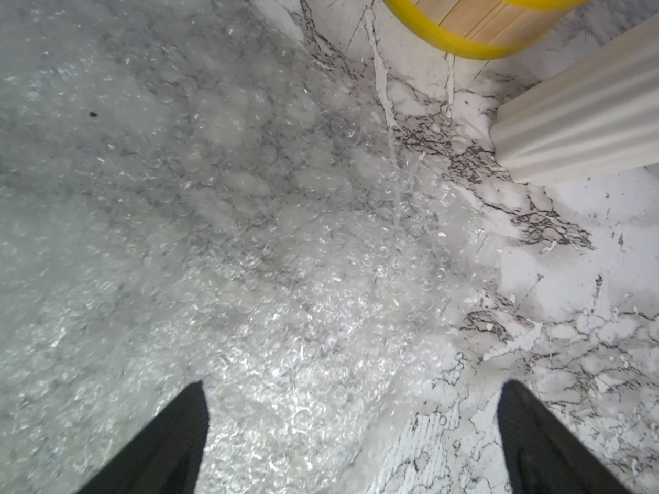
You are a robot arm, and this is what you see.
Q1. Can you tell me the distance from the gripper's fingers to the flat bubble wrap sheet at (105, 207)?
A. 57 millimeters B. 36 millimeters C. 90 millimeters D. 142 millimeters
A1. D

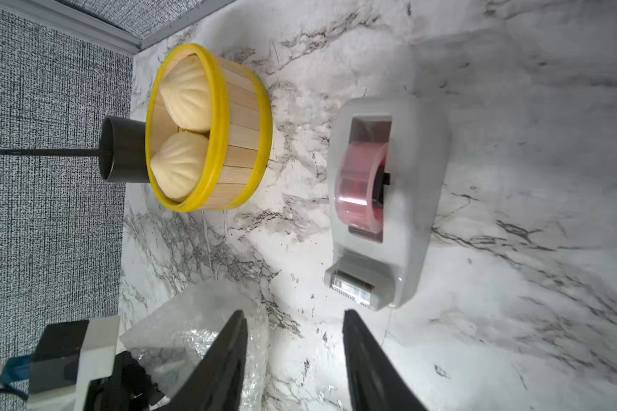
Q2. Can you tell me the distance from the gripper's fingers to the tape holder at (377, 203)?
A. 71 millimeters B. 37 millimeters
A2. A

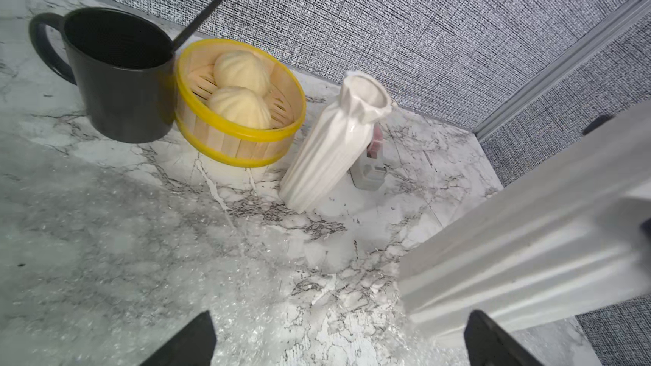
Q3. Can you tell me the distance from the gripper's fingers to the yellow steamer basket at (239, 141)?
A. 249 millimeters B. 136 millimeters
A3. A

